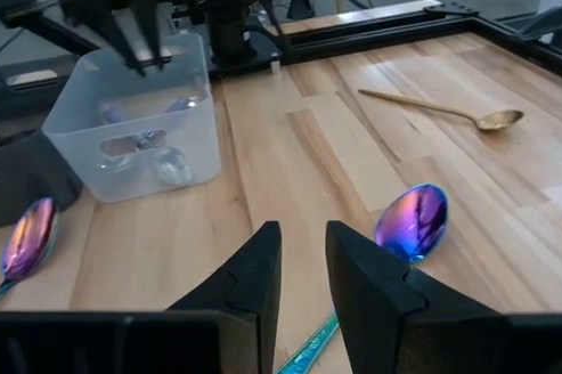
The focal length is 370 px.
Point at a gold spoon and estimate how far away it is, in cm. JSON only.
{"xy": [497, 121], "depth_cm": 36.9}
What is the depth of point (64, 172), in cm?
32.5
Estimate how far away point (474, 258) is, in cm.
25.9
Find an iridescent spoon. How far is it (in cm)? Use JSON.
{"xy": [31, 242], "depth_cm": 28.8}
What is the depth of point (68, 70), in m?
0.452
